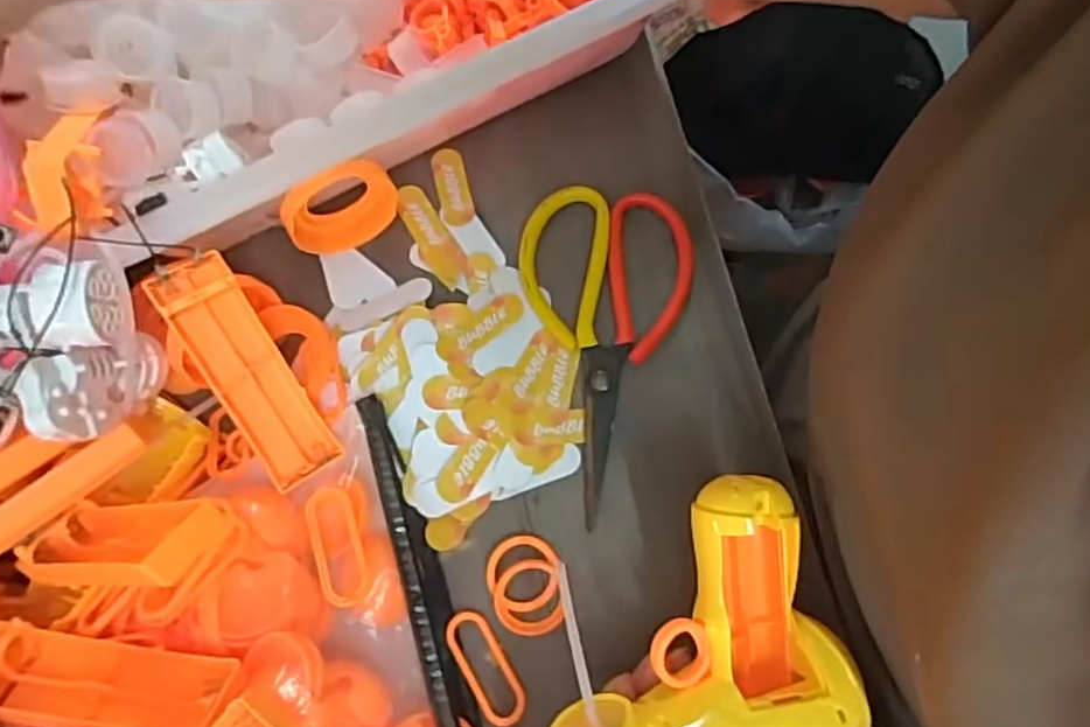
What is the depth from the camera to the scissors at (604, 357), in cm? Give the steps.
Opposite edges: (519, 238), (596, 525)
Actual size parallel to the image plane: about 15.5 cm
Size in pixels = sqrt((596 - 519)^2 + (525 - 238)^2) = 297 px
Focal length: about 740 px
Distance = focal length * actual size / size in pixels = 740 * 15.5 / 297 = 38.6 cm
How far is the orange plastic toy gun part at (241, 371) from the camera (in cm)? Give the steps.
Opposite edges: (171, 263), (306, 479)
Actual size parallel to the image plane: about 11.7 cm
Size in pixels = sqrt((306 - 171)^2 + (479 - 263)^2) = 255 px
Distance = focal length * actual size / size in pixels = 740 * 11.7 / 255 = 34.0 cm
